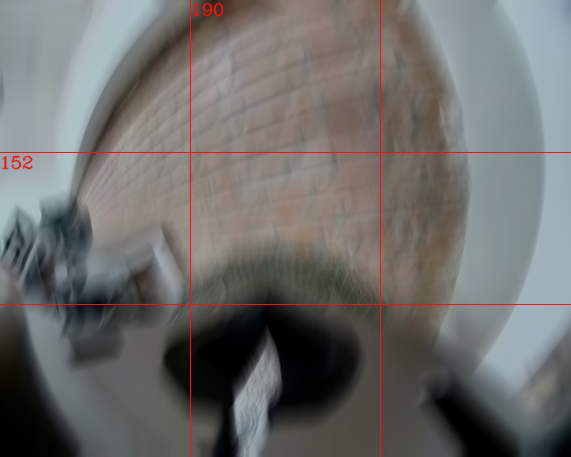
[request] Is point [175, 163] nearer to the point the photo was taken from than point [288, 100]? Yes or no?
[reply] no
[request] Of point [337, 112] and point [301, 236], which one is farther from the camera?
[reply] point [301, 236]
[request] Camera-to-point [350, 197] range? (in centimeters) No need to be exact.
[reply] 35
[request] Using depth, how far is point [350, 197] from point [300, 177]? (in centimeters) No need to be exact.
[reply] 12
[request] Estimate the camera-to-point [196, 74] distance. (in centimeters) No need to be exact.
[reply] 32
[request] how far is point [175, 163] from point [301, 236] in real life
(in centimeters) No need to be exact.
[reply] 48
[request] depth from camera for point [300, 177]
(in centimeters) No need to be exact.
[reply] 36
